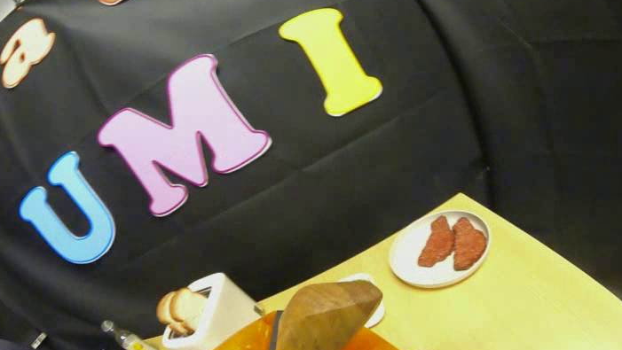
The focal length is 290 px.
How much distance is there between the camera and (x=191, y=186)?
2.125ft

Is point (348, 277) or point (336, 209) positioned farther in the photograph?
point (336, 209)

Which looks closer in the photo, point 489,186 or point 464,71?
point 464,71

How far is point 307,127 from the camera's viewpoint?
690 mm

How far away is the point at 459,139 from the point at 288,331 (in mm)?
888

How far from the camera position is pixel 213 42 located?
23.41 inches

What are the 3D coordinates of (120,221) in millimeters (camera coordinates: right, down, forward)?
(-496, 132, 614)

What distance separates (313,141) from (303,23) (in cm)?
35.4

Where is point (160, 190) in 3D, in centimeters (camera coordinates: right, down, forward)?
(-36.8, 4.1, 62.8)

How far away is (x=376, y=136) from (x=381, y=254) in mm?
346

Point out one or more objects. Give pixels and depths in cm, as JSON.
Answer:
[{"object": "spoon", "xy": [320, 330], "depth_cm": 7.8}, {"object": "small bottle", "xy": [129, 344], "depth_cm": 50.5}, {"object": "plate", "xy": [441, 245], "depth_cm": 50.2}]

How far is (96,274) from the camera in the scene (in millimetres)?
612

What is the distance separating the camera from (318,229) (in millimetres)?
751

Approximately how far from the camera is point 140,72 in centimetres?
55.9

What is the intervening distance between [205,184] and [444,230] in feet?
1.81

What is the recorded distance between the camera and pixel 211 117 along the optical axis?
0.63m

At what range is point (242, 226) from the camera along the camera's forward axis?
699 mm

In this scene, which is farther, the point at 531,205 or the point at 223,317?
the point at 531,205
